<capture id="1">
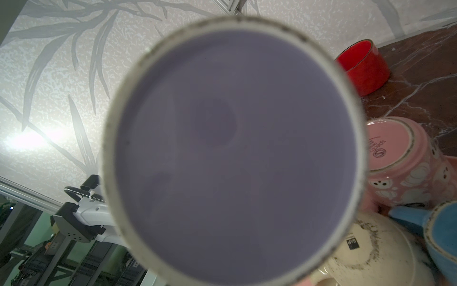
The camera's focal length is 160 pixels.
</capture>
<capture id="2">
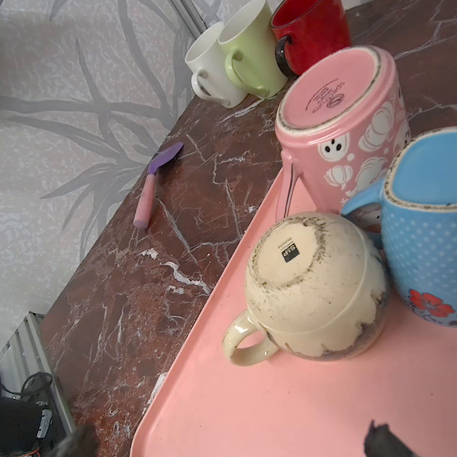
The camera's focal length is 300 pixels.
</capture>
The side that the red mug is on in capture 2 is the right.
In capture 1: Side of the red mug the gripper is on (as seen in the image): left
